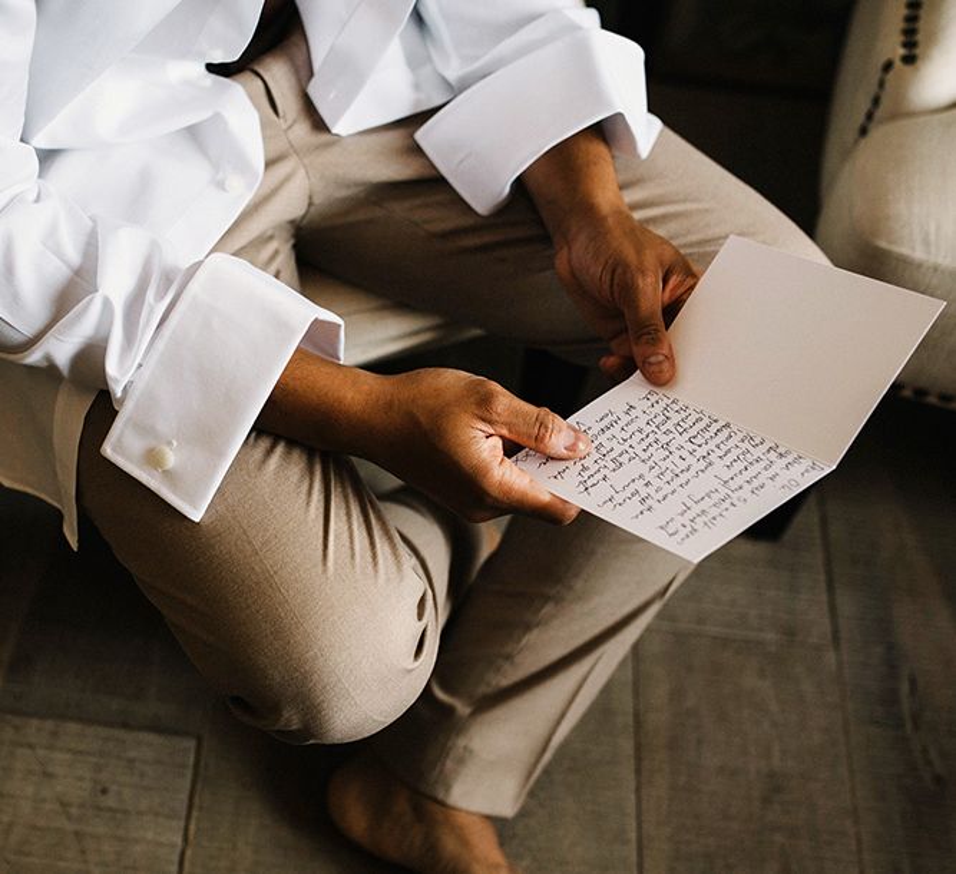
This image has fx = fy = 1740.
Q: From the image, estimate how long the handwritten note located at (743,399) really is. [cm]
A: 25.1
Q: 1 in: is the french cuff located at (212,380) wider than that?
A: Yes.
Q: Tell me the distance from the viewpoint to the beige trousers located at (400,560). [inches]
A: 49.2
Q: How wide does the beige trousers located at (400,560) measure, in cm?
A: 47.7
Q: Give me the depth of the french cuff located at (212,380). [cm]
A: 117.6
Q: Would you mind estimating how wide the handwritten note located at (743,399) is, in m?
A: 0.143
